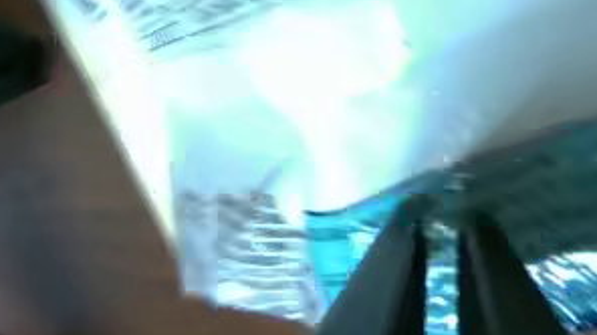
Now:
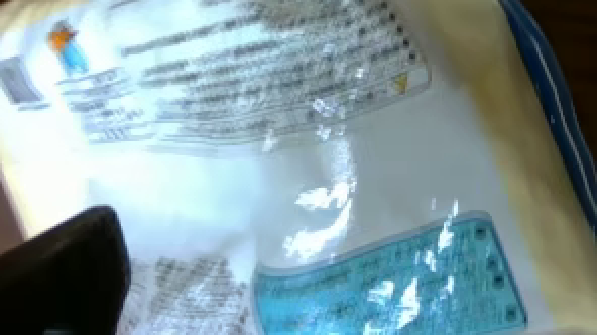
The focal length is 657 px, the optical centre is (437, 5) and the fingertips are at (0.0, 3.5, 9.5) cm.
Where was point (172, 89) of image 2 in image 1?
out of view
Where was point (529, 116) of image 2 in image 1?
out of view
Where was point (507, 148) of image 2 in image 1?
out of view
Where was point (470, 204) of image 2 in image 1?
out of view
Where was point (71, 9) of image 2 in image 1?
out of view
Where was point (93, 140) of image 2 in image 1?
[146, 47]
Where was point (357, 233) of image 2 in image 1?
[428, 147]
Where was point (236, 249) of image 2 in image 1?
[283, 177]
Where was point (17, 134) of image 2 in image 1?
[94, 48]
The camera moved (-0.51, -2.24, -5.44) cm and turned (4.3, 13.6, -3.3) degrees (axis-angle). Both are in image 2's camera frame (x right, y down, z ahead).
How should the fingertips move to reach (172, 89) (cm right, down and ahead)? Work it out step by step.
Match in image 1: out of view, so can't triangulate
Depth ≈ 16.0 cm
Right of the camera = (x − centre x) × depth / focal length = (172 − 437) × 16.0 / 657 = -6.5 cm
Down from the camera = (y − centre y) × depth / focal length = (89 − 5) × 16.0 / 657 = 2.0 cm
Offset = (right, down, depth) − fingertips = (-6.5, 2.0, 16.0) − (0.0, 3.5, 9.5) = (-6.5, -1.5, 6.5) cm
Would the fingertips close on that exact spot? no
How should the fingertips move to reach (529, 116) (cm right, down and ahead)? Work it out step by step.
Match in image 1: out of view, so can't triangulate
Depth ≈ 13.7 cm
Right of the camera = (x − centre x) × depth / focal length = (529 − 437) × 13.7 / 657 = 1.9 cm
Down from the camera = (y − centre y) × depth / focal length = (116 − 5) × 13.7 / 657 = 2.3 cm
Offset = (right, down, depth) − fingertips = (1.9, 2.3, 13.7) − (0.0, 3.5, 9.5) = (1.9, -1.2, 4.2) cm
Would the fingertips close on that exact spot? no
